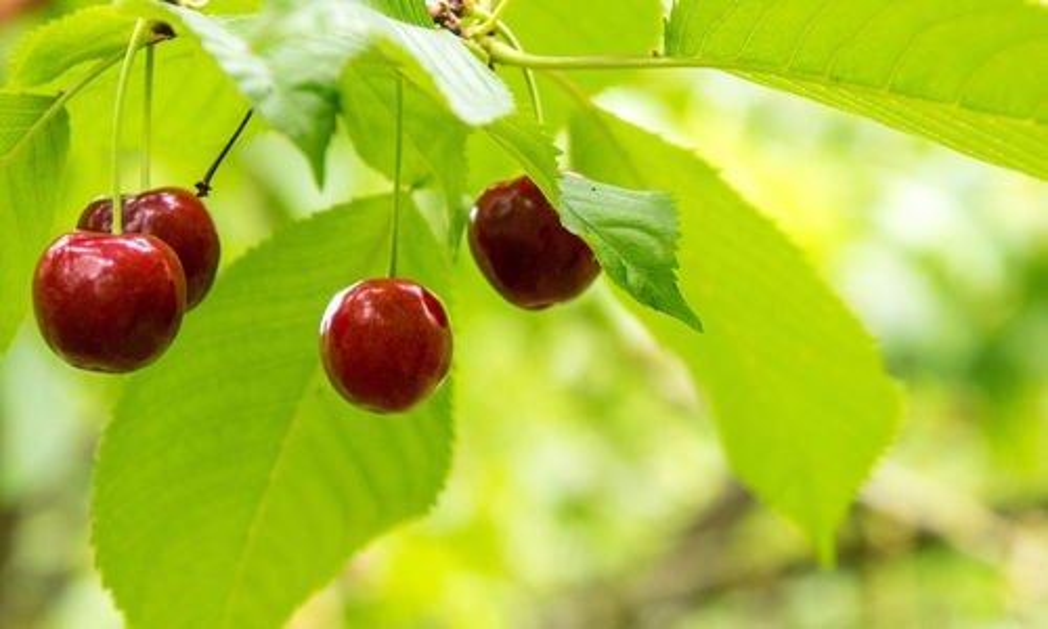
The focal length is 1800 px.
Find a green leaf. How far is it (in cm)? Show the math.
Location: (759, 336)
Edge pixels: (604, 114), (852, 495)
Size in the image = √((852 − 604)² + (495 − 114)²) = 455 px
Physical size ≈ 8.4 cm
Distance from the camera = focal length × physical size / size in the image = 1800 × 8.4 / 455 = 33.2 cm
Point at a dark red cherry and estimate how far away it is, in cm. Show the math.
Location: (110, 298)
Edge pixels: (34, 296), (185, 302)
Size in the image = √((185 − 34)² + (302 − 296)²) = 151 px
Physical size ≈ 2.1 cm
Distance from the camera = focal length × physical size / size in the image = 1800 × 2.1 / 151 = 25.0 cm
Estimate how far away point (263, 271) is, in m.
0.30
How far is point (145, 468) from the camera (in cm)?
31.0
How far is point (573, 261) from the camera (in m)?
0.28
